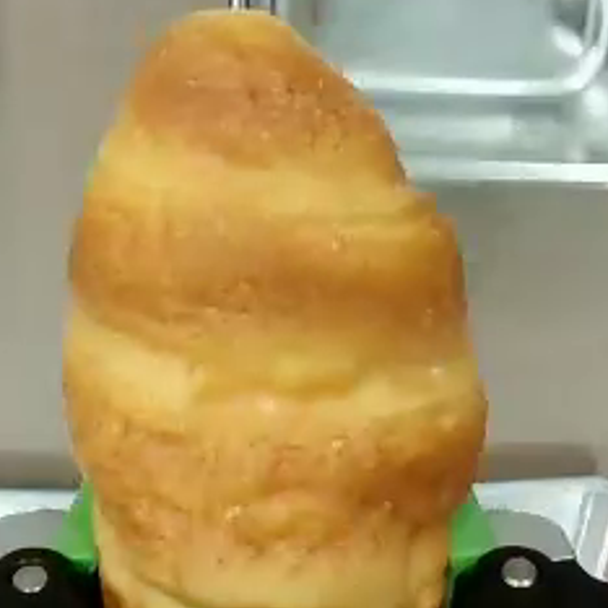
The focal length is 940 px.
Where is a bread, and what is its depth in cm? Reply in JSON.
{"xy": [274, 378], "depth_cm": 9.1}
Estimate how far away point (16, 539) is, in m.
0.112
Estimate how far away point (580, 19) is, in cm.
27.2
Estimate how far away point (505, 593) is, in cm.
9.7
